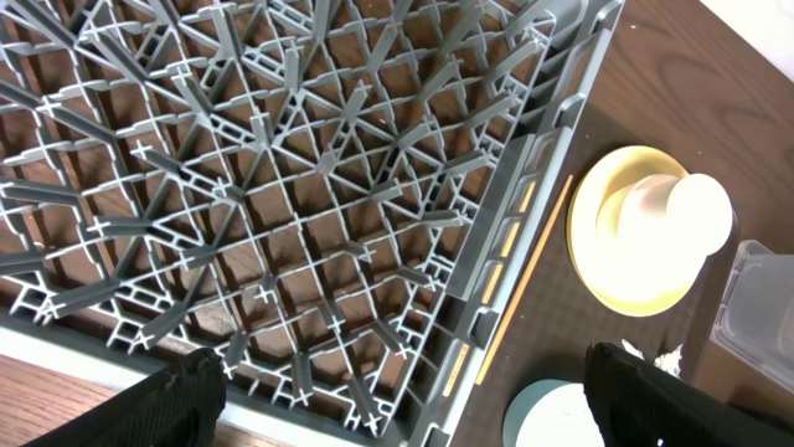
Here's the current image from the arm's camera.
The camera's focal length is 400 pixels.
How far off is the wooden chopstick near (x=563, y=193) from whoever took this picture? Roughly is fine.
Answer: 430 mm
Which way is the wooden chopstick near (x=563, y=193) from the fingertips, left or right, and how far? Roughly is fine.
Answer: Right: 176 mm
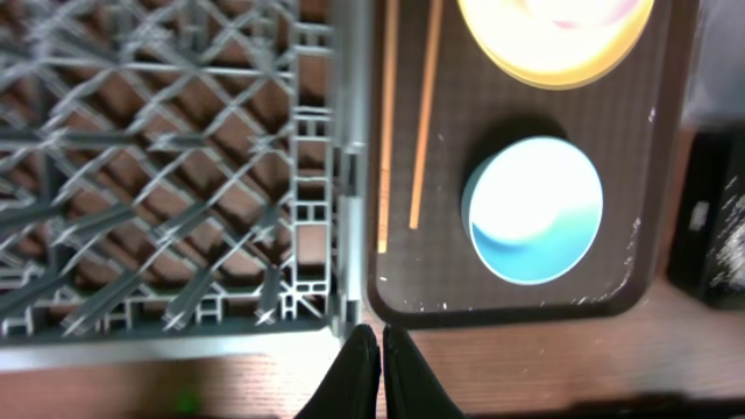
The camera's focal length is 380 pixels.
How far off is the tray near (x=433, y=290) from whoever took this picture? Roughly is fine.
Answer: 353 mm
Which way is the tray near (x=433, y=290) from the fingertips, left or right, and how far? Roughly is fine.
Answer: Right: 55 mm
